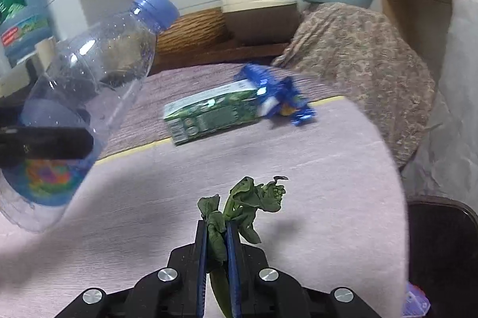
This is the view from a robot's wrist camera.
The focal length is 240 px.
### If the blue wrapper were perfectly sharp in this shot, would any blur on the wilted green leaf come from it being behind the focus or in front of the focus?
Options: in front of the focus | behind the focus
in front of the focus

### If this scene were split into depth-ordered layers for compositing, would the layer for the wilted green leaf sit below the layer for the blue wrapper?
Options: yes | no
no

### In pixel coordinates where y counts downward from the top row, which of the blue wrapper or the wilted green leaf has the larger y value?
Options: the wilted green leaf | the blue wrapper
the wilted green leaf

